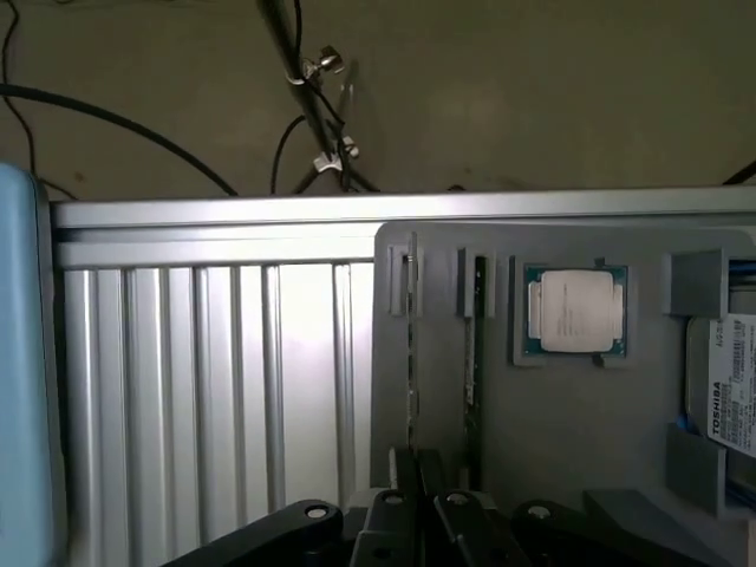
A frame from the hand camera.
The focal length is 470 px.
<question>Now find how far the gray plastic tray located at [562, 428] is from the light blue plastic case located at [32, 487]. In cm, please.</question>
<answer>26.9</answer>
